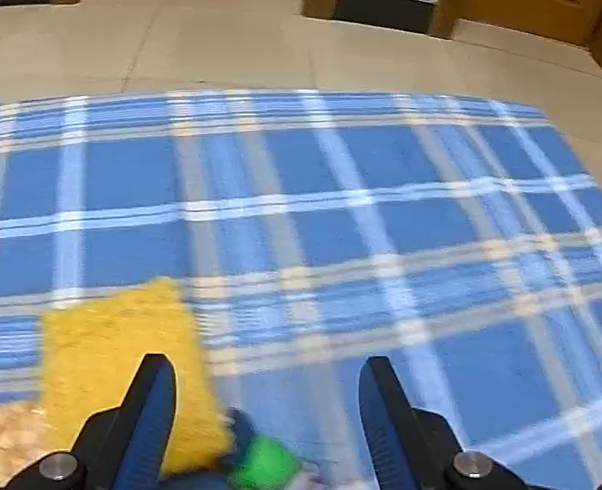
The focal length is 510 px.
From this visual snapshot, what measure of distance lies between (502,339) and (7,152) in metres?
0.284

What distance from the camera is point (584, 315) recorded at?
24.5cm

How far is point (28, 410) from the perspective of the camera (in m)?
0.155

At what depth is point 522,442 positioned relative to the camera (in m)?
0.195

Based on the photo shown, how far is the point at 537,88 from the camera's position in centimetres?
157.2

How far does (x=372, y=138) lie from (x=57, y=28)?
4.861 feet

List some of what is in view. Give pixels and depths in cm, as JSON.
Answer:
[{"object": "yellow sponge-like sheet", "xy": [122, 353], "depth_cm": 16.4}, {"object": "blue plaid cloth", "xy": [363, 203], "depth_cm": 27.3}, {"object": "small green-and-grey toy-like scrap", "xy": [272, 466], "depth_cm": 15.7}]

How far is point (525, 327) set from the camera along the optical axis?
9.21 inches

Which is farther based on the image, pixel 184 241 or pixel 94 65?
pixel 94 65

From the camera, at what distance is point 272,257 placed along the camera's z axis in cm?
24.0

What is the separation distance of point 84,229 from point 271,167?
0.348 feet

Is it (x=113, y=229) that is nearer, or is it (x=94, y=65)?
(x=113, y=229)

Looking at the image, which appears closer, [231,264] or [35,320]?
[35,320]

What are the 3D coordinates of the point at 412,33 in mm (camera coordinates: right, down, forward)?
(393, -728, 1645)

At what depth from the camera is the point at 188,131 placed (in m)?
0.291

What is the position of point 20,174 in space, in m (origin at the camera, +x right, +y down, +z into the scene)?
(-0.154, -0.039, 0.250)

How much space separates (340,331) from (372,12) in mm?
1624

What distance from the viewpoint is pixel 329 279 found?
0.237 meters
